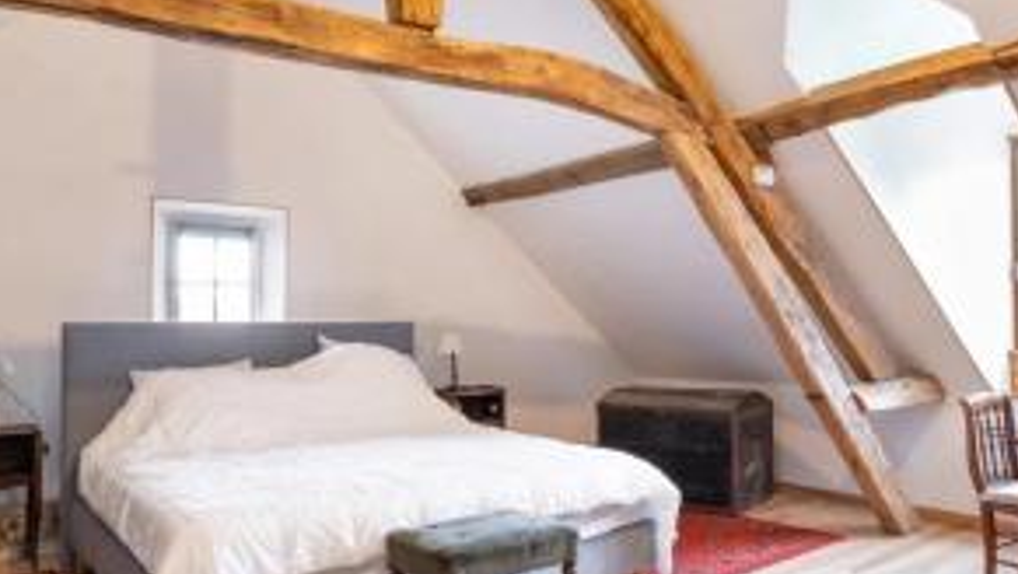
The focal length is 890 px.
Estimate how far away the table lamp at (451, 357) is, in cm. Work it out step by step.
Endpoints: (451, 331), (448, 388)
Actual span: about 35.9 cm
Span in pixels = sqrt((451 - 448)^2 + (388 - 331)^2) = 57 px
Depth = focal length * actual span / span in pixels = 890 * 35.9 / 57 = 560.5 cm
